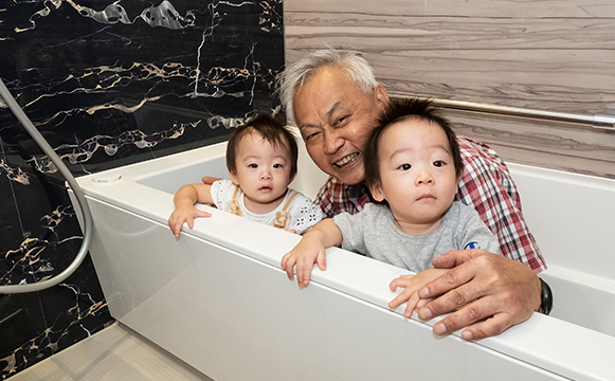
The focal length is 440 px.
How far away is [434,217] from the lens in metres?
0.89

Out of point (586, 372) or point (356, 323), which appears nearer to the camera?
point (586, 372)

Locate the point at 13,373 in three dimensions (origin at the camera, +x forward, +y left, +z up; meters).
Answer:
(1.33, 0.89, -0.55)

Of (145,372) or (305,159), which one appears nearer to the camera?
(145,372)

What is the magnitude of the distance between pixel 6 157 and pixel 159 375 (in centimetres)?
76

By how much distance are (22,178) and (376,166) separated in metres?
0.99

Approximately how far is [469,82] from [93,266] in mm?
1397

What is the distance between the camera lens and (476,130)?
155 cm

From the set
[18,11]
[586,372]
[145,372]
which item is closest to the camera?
[586,372]

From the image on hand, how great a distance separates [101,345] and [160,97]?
0.86 m

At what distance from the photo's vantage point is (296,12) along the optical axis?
6.28 ft

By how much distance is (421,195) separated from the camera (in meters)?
0.86

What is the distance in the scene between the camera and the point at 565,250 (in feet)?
4.54

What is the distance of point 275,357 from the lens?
985 millimetres

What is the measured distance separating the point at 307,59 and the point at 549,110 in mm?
773

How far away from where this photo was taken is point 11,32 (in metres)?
1.14

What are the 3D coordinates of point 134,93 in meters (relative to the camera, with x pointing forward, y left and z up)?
(1.46, 0.57, 0.32)

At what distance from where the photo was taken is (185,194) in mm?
1154

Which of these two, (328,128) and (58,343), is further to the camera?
(58,343)

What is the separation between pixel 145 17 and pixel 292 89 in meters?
0.57

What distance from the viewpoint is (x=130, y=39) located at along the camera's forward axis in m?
1.40

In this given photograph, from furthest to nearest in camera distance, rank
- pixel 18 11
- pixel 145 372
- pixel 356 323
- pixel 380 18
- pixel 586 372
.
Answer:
pixel 380 18 > pixel 145 372 > pixel 18 11 > pixel 356 323 > pixel 586 372

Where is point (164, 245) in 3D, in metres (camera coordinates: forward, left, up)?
(1.12, 0.36, -0.14)
